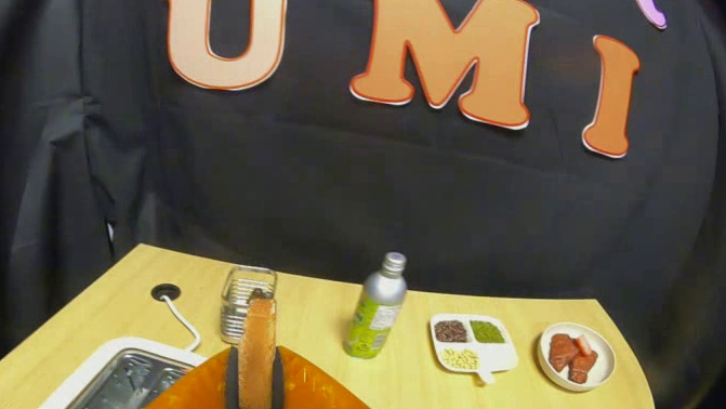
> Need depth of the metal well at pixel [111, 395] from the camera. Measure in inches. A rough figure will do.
8
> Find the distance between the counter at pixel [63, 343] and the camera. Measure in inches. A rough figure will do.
14
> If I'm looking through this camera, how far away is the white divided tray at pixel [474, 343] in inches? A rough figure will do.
22
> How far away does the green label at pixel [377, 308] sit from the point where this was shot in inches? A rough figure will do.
18
